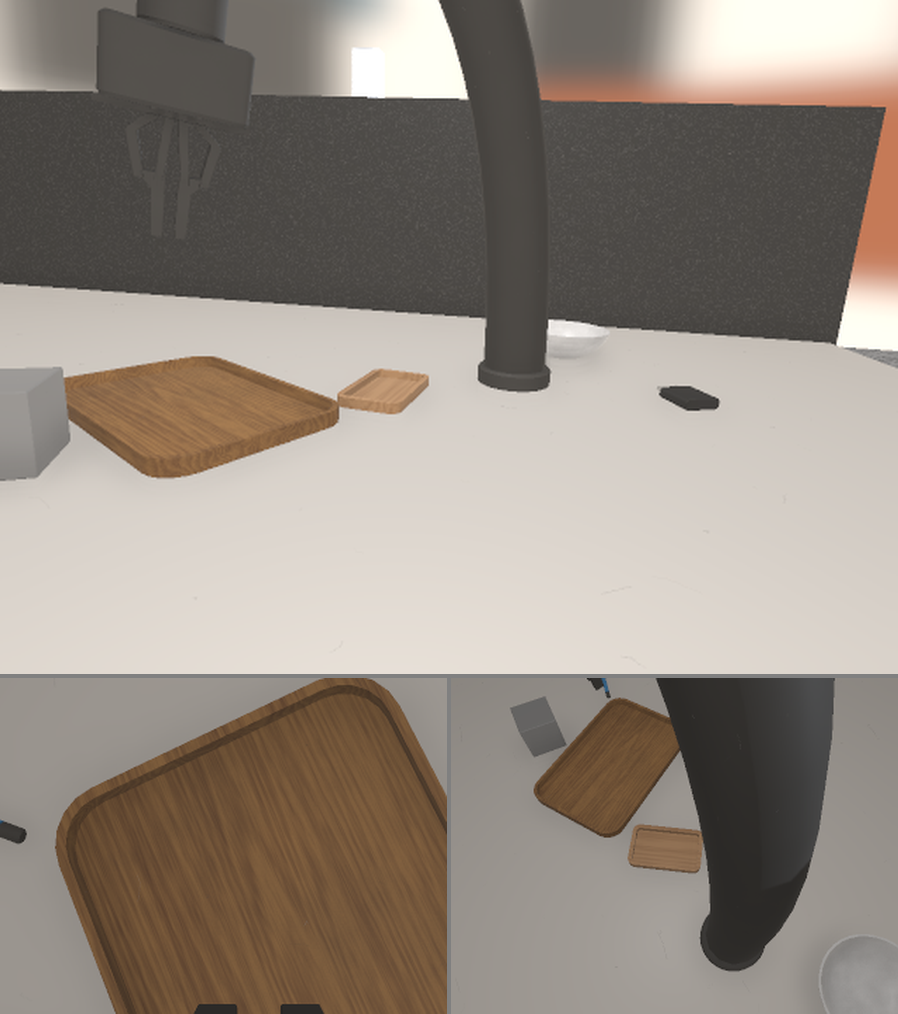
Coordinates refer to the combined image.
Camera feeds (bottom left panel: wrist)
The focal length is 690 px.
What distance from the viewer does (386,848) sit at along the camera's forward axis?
1.037 feet

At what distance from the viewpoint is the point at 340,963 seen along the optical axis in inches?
12.32

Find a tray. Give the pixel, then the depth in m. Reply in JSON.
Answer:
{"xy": [325, 911], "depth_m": 0.317}

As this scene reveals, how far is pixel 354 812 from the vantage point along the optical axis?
0.320 m

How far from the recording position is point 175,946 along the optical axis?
1.071 feet

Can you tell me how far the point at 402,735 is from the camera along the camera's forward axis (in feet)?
1.014

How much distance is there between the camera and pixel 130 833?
33.7 cm

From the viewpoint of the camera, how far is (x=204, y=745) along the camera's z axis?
32.4 cm

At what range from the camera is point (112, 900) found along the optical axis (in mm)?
334
